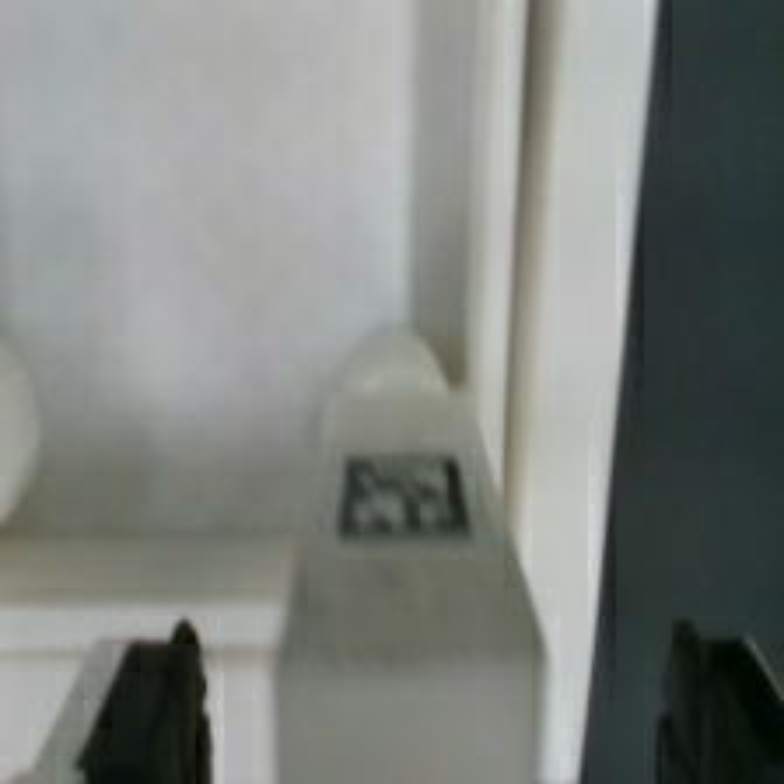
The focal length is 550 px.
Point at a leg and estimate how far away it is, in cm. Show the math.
Pixel: (414, 526)
Opposite edges: (302, 560), (512, 560)
Size in the image = 512 − 302 = 210 px
Actual size ≈ 3.1 cm
Depth = focal length × actual size ÷ size in the image = 550 × 3.1 ÷ 210 = 8.1 cm
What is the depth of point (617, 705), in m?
0.18
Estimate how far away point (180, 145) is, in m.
0.14
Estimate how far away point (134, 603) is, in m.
0.14
